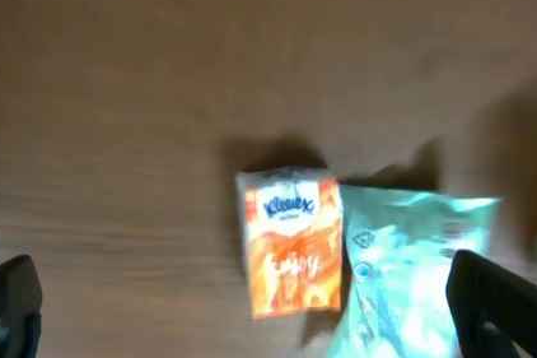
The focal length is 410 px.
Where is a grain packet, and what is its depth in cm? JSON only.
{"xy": [289, 196], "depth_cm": 20.9}
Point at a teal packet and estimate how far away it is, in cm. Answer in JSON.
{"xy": [407, 226], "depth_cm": 21.8}
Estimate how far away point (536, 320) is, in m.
0.068
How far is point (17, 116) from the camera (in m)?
0.215
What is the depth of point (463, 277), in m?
0.089
